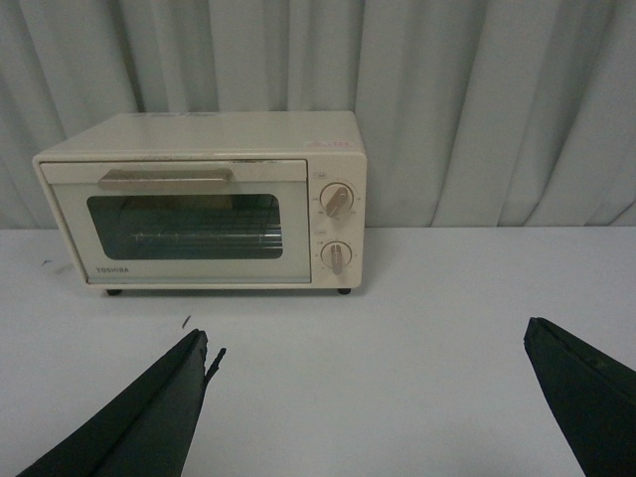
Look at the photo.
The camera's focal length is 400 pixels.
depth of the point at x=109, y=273 47.4 cm.
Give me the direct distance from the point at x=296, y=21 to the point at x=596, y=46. 38.6 cm.
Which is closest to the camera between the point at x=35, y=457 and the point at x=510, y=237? The point at x=35, y=457.
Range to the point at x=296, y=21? 46.3 cm.
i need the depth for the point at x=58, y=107 51.6 cm.
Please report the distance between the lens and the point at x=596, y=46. 50.4 cm.
